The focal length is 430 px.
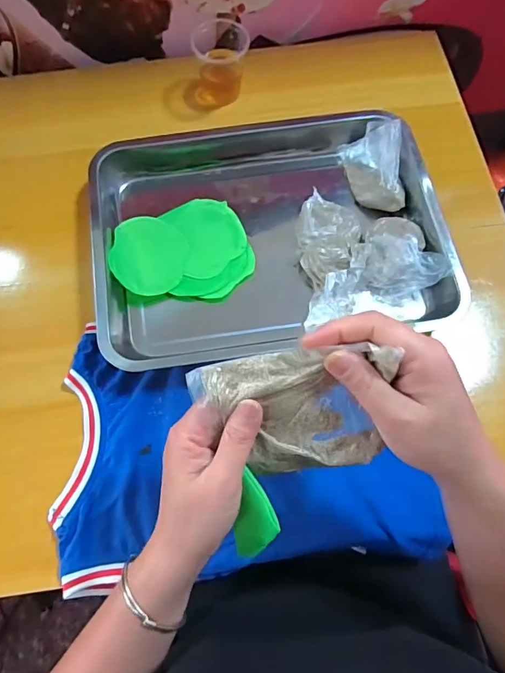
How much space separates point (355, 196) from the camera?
510mm

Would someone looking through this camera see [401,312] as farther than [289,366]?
Yes

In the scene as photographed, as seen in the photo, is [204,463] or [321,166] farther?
[321,166]

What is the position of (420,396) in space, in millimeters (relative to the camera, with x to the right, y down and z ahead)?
(92, 34, 239)

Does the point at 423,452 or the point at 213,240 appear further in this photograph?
the point at 213,240

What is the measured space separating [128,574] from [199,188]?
1.343 ft

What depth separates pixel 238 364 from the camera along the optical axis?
25.8 cm

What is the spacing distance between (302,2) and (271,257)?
15.12 inches

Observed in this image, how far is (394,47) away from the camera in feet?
2.115

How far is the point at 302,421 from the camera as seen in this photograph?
0.866ft

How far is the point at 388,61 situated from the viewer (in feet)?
2.105

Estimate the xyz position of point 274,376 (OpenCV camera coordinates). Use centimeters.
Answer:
(1.3, 2.4, 25.1)

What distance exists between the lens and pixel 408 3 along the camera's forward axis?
2.040 feet

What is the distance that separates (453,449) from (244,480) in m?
0.121

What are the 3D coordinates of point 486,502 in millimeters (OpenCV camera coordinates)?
(141, 101, 261)

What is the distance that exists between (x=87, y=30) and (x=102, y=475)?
57.0 centimetres

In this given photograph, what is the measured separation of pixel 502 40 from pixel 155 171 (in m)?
1.144

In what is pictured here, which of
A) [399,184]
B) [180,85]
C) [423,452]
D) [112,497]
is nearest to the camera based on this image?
[423,452]

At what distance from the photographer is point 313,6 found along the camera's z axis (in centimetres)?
60.5

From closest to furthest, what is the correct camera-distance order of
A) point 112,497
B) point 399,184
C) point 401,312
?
1. point 112,497
2. point 401,312
3. point 399,184

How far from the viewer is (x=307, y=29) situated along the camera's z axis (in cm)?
63.3

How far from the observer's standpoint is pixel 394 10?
2.055 feet

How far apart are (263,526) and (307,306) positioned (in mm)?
248
